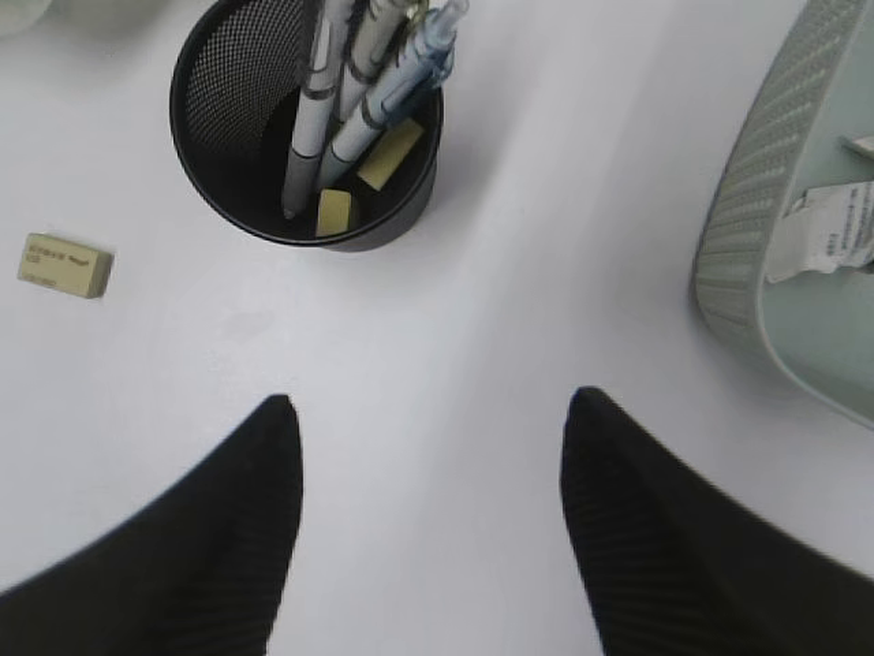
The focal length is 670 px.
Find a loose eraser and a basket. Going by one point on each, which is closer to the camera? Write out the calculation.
Loose eraser: pixel (63, 267), depth ≈ 29.4 cm
Basket: pixel (765, 233), depth ≈ 21.7 cm
Compare the depths: 21.7 < 29.4
Closer: basket
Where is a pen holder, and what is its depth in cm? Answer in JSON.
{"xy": [307, 123], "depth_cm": 23.4}
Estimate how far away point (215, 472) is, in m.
0.090
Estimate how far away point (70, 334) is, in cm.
30.4
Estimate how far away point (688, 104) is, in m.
0.298
